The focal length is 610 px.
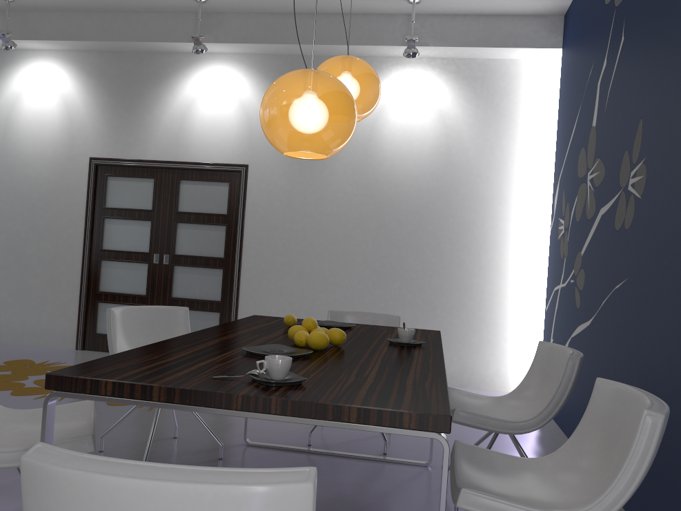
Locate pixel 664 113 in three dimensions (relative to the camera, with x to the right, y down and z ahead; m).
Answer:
(1.53, -0.67, 2.90)

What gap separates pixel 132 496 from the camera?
3.12ft

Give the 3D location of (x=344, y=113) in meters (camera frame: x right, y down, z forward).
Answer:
(0.01, -0.49, 2.12)

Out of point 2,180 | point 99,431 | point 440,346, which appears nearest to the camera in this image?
point 440,346

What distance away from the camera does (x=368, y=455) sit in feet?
11.9

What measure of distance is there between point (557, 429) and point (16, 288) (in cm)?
561

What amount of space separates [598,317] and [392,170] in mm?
2803

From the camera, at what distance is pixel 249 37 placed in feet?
19.6

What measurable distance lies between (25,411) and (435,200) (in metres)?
4.36

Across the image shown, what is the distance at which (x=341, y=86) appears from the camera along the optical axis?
2.14 meters

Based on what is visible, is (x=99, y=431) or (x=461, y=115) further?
(x=461, y=115)

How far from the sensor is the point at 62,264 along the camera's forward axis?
6563mm

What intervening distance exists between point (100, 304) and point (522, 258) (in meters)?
4.39

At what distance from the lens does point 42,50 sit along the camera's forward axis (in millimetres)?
6637

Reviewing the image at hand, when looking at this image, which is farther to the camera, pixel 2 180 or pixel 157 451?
pixel 2 180

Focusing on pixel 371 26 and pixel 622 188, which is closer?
pixel 622 188

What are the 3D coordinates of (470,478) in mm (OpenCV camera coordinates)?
(422, 726, 1994)

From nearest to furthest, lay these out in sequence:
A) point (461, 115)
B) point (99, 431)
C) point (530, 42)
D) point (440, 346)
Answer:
point (440, 346), point (99, 431), point (530, 42), point (461, 115)

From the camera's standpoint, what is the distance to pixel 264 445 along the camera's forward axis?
368 centimetres

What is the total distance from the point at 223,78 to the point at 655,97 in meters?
4.44

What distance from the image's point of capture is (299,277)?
243 inches

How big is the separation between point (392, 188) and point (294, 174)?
1.00 m

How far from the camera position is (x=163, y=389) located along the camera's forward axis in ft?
5.46
